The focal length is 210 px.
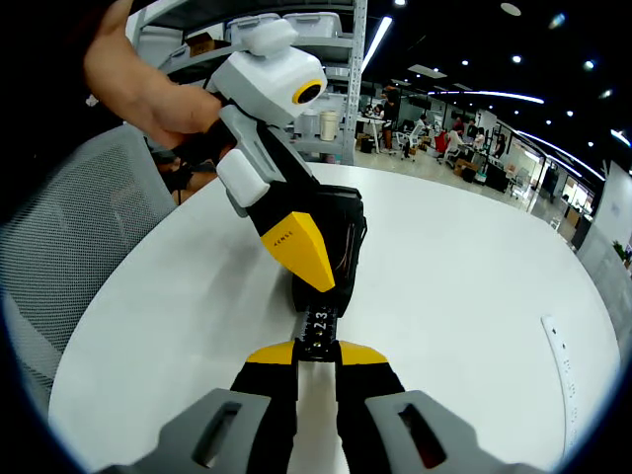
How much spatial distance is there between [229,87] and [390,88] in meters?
4.99

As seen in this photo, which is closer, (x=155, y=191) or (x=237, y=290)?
(x=237, y=290)

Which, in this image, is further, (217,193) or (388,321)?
(217,193)

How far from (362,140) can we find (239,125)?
164.32 inches

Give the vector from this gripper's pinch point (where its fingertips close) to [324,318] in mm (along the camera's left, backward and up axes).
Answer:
(1, -9, 12)

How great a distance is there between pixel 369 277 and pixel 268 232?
0.12 m

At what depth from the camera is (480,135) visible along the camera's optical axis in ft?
11.07

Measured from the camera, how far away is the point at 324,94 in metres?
0.90

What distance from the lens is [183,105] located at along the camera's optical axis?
0.10 meters

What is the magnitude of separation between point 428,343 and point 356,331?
2.50 inches

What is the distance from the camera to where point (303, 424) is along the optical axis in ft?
0.31

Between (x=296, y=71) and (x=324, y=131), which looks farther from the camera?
(x=324, y=131)

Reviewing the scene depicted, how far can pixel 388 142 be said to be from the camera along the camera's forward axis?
3797 millimetres

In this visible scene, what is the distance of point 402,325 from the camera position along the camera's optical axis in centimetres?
15.9

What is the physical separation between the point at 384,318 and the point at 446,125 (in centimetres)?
616.7

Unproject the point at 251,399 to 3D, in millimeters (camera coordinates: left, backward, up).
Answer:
(23, -53, -52)

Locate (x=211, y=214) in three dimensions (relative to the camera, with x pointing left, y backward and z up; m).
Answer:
(0.162, -0.281, 0.045)

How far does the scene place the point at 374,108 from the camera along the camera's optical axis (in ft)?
11.97

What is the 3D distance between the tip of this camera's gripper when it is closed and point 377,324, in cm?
5.6

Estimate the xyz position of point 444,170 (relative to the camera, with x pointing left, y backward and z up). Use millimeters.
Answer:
(-2612, -3611, 1555)

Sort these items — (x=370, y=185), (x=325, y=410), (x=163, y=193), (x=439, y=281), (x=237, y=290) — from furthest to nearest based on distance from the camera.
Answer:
(x=370, y=185)
(x=163, y=193)
(x=439, y=281)
(x=237, y=290)
(x=325, y=410)

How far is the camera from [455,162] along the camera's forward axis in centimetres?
359.2

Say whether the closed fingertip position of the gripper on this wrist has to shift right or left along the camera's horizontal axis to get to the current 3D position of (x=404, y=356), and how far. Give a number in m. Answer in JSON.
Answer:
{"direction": "right", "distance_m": 0.061}

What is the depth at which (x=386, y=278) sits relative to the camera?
0.665 feet

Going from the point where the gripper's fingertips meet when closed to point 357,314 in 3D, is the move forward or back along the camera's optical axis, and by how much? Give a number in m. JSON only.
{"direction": "forward", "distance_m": 0.042}

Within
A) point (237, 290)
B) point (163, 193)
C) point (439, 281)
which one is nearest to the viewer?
point (237, 290)

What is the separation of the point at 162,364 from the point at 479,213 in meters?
0.57
